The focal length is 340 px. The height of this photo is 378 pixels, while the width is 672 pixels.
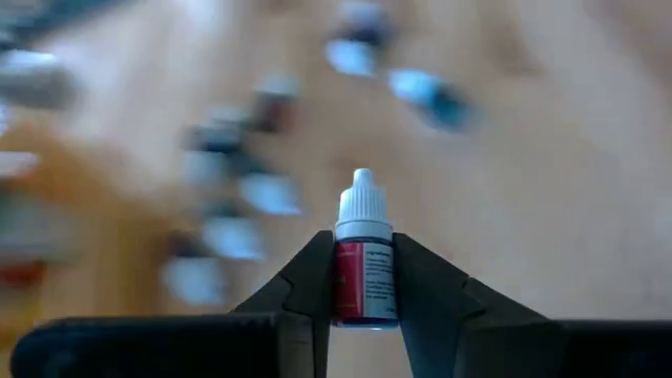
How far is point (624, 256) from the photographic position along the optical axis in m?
0.132

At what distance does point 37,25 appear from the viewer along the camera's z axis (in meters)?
0.520

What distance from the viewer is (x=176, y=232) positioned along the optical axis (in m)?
0.222

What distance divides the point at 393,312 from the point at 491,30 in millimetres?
209

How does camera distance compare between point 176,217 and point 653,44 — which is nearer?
point 653,44

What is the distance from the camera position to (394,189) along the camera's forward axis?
18.4 cm

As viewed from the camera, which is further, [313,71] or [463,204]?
[313,71]

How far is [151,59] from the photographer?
0.371 meters

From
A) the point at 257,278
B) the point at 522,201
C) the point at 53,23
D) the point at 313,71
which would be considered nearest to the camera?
the point at 522,201

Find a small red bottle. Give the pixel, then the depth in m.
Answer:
[363, 275], 0.088 m

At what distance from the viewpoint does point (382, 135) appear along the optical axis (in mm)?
206

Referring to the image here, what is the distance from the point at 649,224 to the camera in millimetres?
135

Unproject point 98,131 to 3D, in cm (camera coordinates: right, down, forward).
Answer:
(-23.4, -5.9, 32.8)

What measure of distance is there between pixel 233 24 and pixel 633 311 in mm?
378

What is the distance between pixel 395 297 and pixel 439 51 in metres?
0.191

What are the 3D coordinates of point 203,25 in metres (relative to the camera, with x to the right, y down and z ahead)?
(-0.148, -0.183, 0.371)

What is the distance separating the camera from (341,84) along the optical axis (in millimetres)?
242

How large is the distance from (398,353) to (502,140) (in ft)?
0.386
